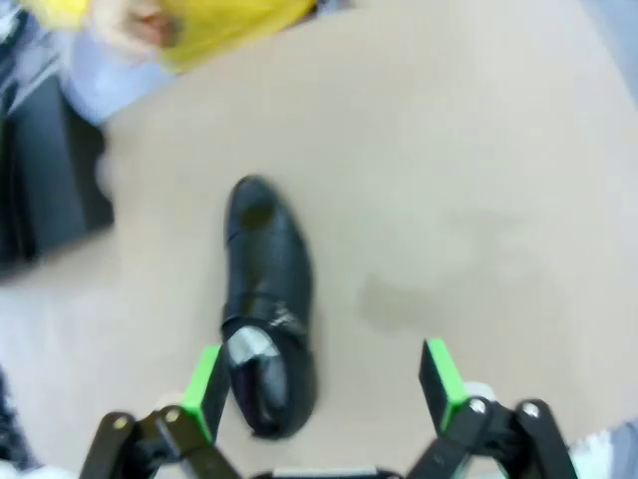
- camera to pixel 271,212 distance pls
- It's about 37.5cm away.
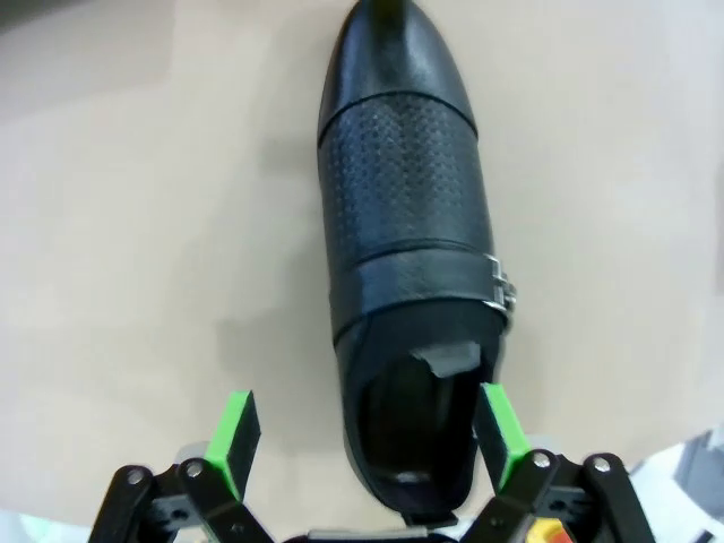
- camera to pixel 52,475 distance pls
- It's about 23.8cm away.
